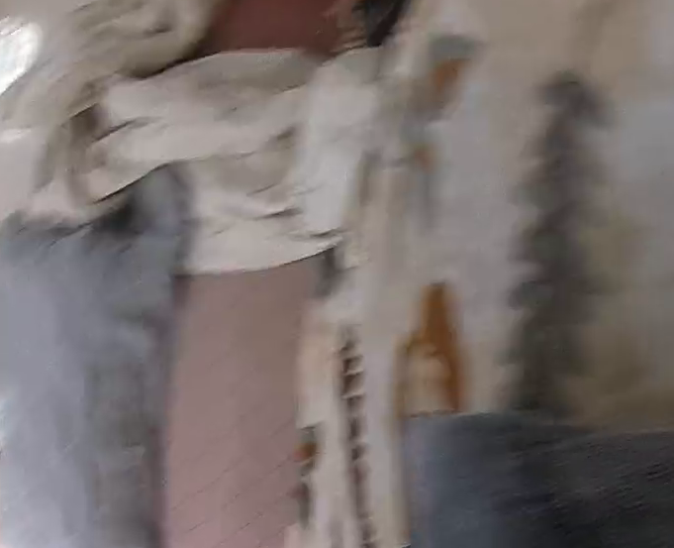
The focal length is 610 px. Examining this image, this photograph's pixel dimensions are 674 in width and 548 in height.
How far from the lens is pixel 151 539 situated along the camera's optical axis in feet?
2.334

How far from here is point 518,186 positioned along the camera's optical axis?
0.240 meters

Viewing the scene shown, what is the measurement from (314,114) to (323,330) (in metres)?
0.210

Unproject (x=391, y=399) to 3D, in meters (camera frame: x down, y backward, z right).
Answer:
(0.077, -0.367, 0.033)

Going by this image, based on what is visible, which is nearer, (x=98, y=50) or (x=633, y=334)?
(x=633, y=334)

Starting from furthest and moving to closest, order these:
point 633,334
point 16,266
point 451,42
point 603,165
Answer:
point 16,266 → point 451,42 → point 603,165 → point 633,334

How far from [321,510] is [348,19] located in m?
0.429

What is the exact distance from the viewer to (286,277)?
61.2 centimetres

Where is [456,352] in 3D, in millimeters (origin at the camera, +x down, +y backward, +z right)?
(36, -280, 56)

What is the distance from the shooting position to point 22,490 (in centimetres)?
77.2

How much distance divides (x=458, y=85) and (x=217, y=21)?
1.305ft

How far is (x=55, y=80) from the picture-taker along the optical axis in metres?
0.587

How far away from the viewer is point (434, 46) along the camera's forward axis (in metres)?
0.356

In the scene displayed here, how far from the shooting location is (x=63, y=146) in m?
0.620

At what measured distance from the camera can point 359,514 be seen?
0.413m

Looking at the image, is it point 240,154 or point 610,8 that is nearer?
point 610,8

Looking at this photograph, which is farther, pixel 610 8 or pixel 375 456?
pixel 375 456

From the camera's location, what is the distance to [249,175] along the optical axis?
563 millimetres

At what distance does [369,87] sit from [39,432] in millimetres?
579

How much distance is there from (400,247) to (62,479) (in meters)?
0.553

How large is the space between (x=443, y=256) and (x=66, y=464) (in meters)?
0.577

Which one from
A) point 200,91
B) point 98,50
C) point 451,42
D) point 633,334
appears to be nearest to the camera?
point 633,334

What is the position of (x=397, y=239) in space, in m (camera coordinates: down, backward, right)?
(-0.023, -0.394, 0.038)
